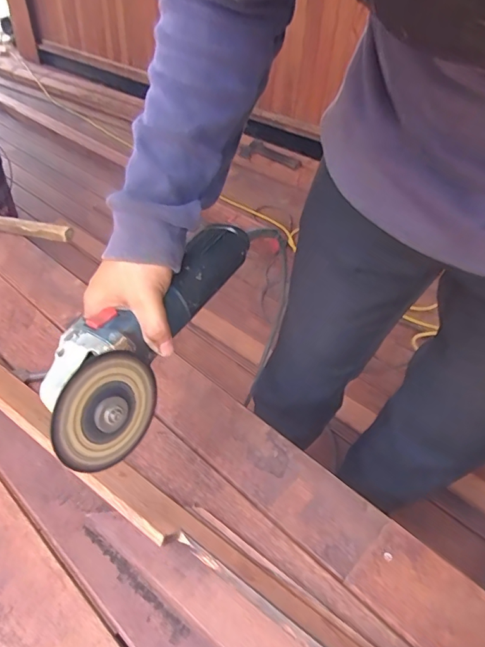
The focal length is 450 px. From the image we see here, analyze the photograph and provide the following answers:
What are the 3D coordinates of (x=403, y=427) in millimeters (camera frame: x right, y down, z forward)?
(209, 139, 608)

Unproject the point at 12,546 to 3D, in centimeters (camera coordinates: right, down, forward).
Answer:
(-24.2, 23.4, 43.6)

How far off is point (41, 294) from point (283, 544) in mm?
552

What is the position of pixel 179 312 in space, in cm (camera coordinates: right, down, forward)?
(-6.1, -0.9, 42.6)

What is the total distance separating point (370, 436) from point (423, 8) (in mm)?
597

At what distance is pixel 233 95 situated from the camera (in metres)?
0.401

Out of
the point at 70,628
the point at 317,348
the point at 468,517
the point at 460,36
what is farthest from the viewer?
the point at 468,517

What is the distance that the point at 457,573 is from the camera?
444 millimetres

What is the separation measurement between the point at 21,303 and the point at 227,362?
0.529 meters

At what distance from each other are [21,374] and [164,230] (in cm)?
34.3

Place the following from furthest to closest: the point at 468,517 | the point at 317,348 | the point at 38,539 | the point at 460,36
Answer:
the point at 468,517 > the point at 317,348 > the point at 38,539 > the point at 460,36

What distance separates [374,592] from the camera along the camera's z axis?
430 millimetres

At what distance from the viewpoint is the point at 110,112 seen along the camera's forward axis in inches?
102.30

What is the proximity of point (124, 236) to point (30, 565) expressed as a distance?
0.341 metres

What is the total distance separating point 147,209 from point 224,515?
0.322 m

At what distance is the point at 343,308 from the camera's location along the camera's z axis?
1.791 ft

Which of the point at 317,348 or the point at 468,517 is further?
the point at 468,517

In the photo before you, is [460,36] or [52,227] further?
[52,227]

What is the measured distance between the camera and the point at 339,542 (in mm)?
461

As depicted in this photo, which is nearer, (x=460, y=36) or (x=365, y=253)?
(x=460, y=36)

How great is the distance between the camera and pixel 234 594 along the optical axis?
1.307 feet

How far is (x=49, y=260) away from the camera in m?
0.815

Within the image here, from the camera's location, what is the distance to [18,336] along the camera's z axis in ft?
2.178
